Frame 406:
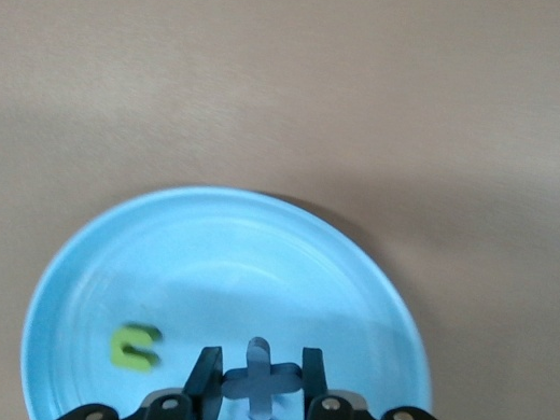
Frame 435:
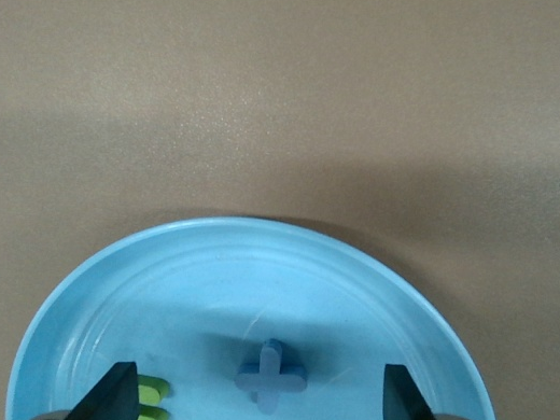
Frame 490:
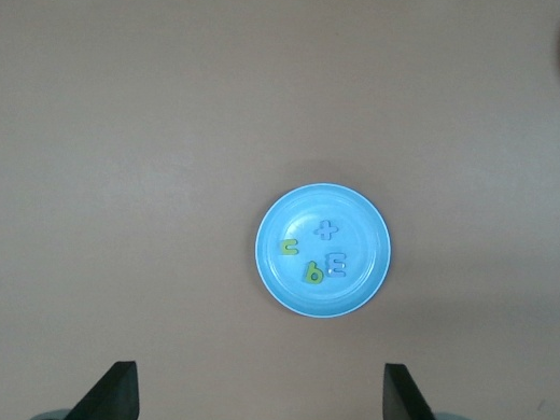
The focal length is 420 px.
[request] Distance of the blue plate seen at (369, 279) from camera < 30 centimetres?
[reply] no
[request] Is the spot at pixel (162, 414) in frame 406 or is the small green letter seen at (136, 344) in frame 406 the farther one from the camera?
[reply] the small green letter seen at (136, 344) in frame 406
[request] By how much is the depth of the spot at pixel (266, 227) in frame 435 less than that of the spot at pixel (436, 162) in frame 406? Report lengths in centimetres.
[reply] 5.0 centimetres
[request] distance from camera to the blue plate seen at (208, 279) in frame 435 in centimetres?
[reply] 17.5 centimetres
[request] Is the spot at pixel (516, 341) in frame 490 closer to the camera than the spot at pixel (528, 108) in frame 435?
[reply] no
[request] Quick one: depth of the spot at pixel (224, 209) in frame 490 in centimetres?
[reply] 64.6 centimetres
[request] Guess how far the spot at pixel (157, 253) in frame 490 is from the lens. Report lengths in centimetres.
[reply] 64.8 centimetres
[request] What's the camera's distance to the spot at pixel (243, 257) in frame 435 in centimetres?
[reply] 17.0 centimetres
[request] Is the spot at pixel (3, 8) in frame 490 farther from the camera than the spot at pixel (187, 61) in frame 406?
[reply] yes
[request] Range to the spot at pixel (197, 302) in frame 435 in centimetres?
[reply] 17.9 centimetres
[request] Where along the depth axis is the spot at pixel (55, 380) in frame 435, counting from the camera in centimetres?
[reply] 18.2 centimetres
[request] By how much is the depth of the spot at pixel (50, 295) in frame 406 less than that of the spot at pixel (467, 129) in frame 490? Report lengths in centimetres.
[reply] 43.5 centimetres
